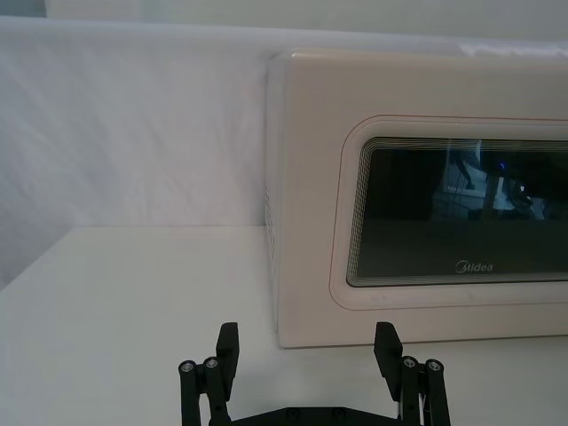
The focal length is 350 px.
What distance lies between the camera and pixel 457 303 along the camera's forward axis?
0.30 metres

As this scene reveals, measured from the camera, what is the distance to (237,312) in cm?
35.6

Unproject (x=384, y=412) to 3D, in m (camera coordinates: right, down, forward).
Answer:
(0.069, 0.141, 0.248)

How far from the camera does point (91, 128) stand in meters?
0.49

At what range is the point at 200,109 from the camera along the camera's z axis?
496 millimetres

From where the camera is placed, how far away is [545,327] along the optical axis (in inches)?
12.85

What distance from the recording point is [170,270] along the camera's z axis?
1.414 ft

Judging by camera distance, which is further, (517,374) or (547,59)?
(517,374)

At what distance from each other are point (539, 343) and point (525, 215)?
135 millimetres

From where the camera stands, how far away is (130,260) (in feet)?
1.48

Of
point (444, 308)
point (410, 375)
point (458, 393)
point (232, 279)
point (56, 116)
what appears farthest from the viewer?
point (56, 116)

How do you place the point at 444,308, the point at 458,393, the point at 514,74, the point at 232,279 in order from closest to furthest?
the point at 514,74 < the point at 458,393 < the point at 444,308 < the point at 232,279

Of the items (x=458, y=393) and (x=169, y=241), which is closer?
(x=458, y=393)

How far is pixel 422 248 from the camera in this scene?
0.923ft

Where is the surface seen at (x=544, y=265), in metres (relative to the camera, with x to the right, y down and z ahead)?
(0.225, 0.046, 0.305)

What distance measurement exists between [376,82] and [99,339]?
1.026 ft

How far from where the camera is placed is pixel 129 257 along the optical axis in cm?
45.7

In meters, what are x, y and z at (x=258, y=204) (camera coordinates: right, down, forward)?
(-0.046, -0.014, 0.562)

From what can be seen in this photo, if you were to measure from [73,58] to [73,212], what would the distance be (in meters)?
0.22

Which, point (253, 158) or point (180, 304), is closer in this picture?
point (180, 304)

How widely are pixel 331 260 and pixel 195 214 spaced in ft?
1.13

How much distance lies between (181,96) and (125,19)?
0.508ft

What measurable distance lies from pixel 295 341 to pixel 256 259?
0.599 ft
